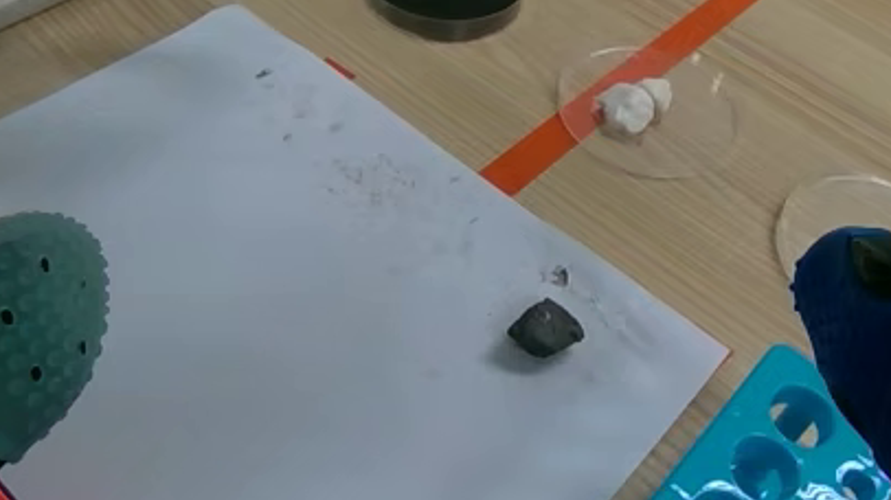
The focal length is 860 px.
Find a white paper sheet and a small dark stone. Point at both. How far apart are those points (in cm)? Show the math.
White paper sheet: at (312, 476), depth: about 29.1 cm
Small dark stone: at (547, 330), depth: about 32.0 cm
Offset in the image plane: about 9.3 cm
Depth offset = 32.0 - 29.1 = 2.9 cm
Distance = sqrt(offset in the image plane^2 + depth offset^2) = sqrt(9.3^2 + 2.9^2) = 9.7 cm
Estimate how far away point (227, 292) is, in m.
0.332
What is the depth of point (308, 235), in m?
0.353
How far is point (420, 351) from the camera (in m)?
0.326
